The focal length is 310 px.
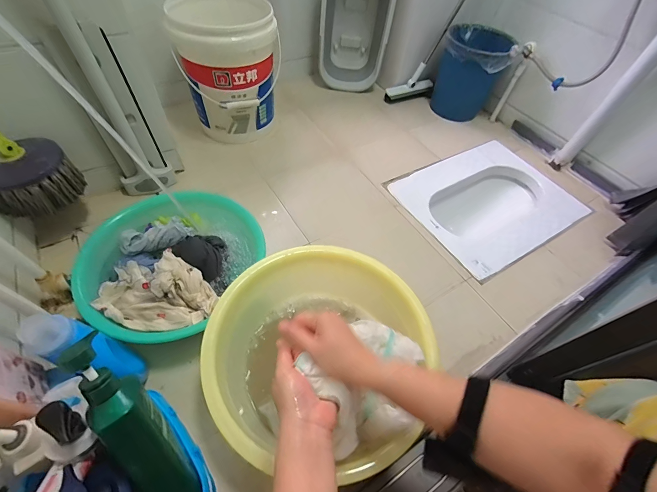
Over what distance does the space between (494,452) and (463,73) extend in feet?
3.94

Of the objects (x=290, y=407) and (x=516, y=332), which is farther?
(x=516, y=332)

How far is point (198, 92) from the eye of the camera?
0.93 m

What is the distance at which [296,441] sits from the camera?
0.31 meters

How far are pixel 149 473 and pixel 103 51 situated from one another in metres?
0.78

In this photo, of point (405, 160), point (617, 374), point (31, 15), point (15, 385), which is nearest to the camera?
point (15, 385)

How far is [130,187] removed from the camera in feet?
2.87

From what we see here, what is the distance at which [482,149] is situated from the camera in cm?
118.0

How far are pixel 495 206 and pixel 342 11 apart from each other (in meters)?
0.98

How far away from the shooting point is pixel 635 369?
1.554ft

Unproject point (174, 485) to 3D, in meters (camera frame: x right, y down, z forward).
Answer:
(-0.202, 0.315, 0.410)

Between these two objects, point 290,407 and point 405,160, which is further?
point 405,160

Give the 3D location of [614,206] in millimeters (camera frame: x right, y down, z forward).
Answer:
(977, -136, 1067)

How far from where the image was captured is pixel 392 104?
1307 millimetres

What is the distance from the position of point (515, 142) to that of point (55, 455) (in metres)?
1.53

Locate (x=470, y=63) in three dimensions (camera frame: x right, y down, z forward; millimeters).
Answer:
(488, -628, 1072)

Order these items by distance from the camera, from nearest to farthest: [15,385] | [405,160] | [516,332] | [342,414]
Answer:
1. [342,414]
2. [15,385]
3. [516,332]
4. [405,160]

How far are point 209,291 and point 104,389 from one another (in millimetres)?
299

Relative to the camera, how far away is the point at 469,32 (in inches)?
45.55

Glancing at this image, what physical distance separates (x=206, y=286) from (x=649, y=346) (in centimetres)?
74.3

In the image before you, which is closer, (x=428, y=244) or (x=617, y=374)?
(x=617, y=374)

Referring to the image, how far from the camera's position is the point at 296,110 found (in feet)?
3.95

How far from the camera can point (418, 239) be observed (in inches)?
35.28
